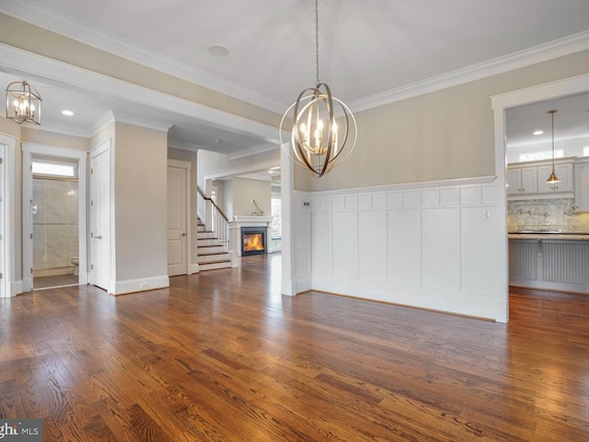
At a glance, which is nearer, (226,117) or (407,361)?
(407,361)

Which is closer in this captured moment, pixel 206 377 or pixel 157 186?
pixel 206 377

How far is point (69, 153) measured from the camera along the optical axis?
6.13m

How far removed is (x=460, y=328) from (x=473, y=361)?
90 cm

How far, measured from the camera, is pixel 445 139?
4152 millimetres

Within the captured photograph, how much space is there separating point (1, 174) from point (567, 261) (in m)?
9.40

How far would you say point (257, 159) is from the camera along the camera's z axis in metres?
8.15

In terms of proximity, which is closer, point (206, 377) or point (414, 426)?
point (414, 426)

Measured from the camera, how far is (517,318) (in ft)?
12.5

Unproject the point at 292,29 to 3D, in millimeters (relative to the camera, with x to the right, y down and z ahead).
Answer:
(-15, -1888, 3134)

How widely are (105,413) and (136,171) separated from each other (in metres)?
4.29

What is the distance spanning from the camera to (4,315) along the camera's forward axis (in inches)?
163

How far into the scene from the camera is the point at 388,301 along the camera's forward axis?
4.60 meters

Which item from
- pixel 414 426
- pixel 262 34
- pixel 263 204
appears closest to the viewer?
pixel 414 426

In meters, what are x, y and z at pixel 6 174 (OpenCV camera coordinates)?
(-4.60, -0.75, 5.21)

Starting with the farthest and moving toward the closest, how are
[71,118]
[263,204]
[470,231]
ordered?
[263,204] > [71,118] > [470,231]

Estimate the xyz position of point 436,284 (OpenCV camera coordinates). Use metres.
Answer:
(1.90, 0.84, 4.19)

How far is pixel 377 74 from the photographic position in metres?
4.05

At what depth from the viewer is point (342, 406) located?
200 cm

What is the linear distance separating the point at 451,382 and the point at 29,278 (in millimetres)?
6628

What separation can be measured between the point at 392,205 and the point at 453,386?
279 cm

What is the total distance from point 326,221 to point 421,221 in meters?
1.60

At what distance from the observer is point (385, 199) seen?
4.69 metres
